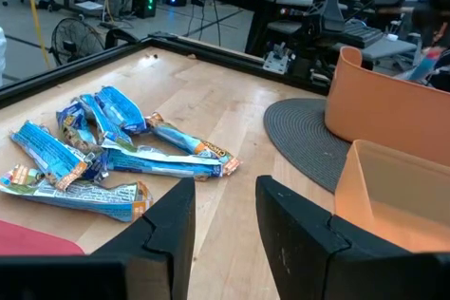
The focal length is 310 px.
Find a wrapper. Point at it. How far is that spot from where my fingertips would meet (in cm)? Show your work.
Where the fingertips would meet: at (223, 186), depth ~ 11.0 cm
Wrapper: at (196, 146), depth ~ 36.0 cm
Forward = object depth - fingertip depth = 36.0 - 11.0 = 25.0 cm
Right of the fingertips ~ -0.9 cm
Down from the fingertips ~ -0.3 cm
Total distance = sqrt(forward**2 + right**2 + down**2) = sqrt(25.0**2 + (-0.9)**2 + (-0.3)**2) = 25.0 cm
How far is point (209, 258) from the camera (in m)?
0.252
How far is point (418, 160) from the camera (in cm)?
32.9
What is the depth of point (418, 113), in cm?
42.0
